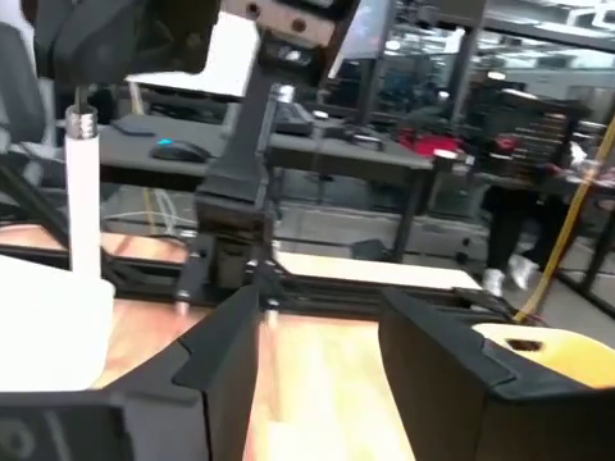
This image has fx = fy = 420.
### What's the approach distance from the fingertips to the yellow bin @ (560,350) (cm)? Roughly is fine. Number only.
25

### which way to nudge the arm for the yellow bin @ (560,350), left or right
right

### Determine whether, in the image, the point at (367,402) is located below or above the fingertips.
below

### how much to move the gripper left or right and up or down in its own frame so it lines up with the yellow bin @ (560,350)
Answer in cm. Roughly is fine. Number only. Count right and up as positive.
(27, -21)

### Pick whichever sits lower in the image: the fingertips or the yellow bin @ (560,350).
the yellow bin @ (560,350)

